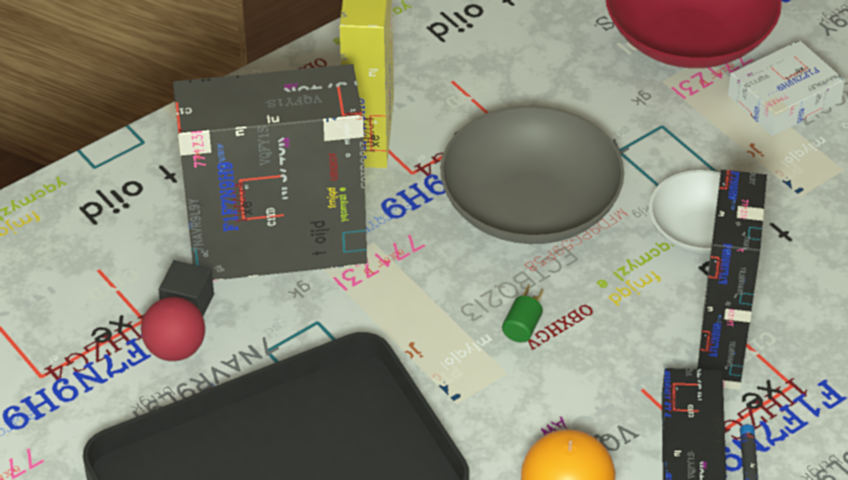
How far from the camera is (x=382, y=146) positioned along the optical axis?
219.9cm

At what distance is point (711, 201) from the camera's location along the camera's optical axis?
2181 mm

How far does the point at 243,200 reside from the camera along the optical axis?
2.06 meters

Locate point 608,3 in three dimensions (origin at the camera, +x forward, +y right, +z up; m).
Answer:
(2.304, 0.176, 0.226)

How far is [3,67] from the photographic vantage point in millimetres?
3190

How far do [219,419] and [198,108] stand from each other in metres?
0.26

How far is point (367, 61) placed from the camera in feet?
6.96

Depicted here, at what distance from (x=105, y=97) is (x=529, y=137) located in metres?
1.04

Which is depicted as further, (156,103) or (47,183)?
(156,103)

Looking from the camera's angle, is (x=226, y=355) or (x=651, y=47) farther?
(x=651, y=47)

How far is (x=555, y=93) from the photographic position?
2287 millimetres

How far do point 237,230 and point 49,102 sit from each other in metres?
1.17

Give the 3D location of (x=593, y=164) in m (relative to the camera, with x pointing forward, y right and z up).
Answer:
(2.200, 0.155, 0.069)

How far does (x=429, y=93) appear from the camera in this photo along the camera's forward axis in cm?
228.8

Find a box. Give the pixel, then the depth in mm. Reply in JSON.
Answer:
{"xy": [371, 70], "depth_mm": 2130}

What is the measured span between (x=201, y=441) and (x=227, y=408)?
4.0 centimetres

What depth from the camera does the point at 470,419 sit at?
2.02 meters

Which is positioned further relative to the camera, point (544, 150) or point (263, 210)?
point (544, 150)
